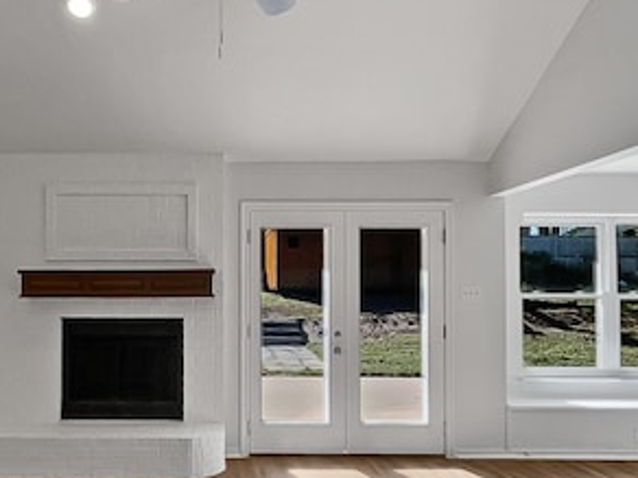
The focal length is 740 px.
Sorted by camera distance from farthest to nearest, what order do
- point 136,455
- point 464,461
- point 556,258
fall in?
point 556,258, point 464,461, point 136,455

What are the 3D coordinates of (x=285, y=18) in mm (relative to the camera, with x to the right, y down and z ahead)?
(-240, -1394, 4783)

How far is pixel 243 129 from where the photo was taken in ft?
18.9

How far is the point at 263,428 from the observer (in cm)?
608

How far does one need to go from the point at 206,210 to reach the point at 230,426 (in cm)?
180

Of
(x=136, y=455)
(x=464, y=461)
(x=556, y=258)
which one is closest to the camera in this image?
(x=136, y=455)

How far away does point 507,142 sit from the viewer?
608 centimetres

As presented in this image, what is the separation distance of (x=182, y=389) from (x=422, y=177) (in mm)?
2673

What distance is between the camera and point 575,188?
709 centimetres

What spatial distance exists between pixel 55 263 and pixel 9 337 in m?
0.71

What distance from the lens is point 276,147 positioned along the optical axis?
6010 mm

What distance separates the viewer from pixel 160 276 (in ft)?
18.7

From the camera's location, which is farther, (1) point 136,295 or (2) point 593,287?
(2) point 593,287

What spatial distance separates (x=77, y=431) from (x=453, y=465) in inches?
115

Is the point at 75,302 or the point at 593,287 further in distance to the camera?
the point at 593,287

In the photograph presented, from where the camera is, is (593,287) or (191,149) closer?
(191,149)

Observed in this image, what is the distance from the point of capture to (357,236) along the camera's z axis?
6.32 m

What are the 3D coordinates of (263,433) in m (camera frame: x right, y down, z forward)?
(-0.48, 1.63, 6.07)

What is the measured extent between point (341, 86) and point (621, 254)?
11.3 ft

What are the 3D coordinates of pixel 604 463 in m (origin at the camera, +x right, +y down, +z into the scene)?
(2.22, 1.80, 6.20)

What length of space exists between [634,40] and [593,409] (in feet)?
10.6

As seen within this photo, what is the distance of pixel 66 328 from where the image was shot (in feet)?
18.9

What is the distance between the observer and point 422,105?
18.7 feet
